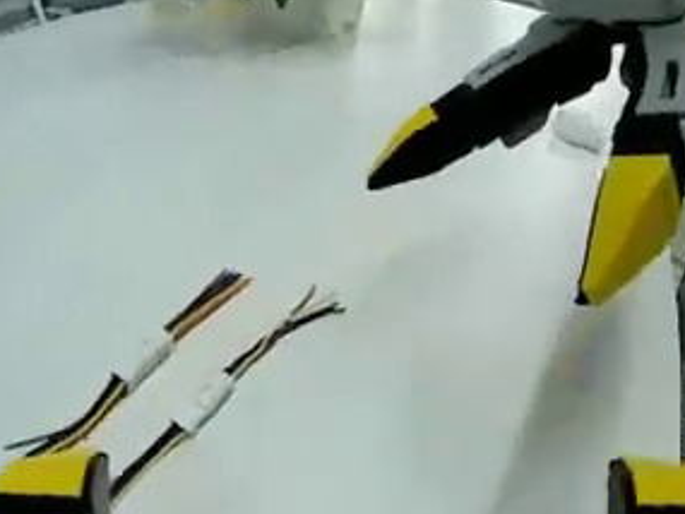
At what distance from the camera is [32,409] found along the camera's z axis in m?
0.191

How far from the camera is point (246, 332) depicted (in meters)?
0.247

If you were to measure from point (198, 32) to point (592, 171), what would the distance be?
604 mm

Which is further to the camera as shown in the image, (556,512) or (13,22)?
(13,22)

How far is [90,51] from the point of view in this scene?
2.271 ft

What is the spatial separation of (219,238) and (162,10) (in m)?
0.580

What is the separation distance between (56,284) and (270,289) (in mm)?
128

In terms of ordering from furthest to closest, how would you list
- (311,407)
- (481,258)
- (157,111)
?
(157,111) > (481,258) > (311,407)

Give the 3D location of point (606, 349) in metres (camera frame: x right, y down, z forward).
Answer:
(0.145, 0.053, 0.249)

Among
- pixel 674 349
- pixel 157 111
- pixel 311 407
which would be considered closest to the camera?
pixel 311 407

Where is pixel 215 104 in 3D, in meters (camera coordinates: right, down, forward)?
(-0.135, -0.158, 0.501)

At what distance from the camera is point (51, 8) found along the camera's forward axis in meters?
1.957

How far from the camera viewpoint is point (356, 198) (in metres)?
0.363

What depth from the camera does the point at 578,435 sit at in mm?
203

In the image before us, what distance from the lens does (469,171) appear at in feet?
1.359

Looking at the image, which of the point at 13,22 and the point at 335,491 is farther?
the point at 13,22

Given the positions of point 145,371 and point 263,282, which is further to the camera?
point 263,282

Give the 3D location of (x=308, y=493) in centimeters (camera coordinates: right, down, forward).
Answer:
(-1.4, 9.1, 18.0)

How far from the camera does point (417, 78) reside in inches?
24.93

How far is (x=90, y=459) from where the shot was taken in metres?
0.096

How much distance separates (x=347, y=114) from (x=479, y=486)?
40.0cm

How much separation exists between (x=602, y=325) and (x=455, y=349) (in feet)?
0.312

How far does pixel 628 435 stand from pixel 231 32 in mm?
732
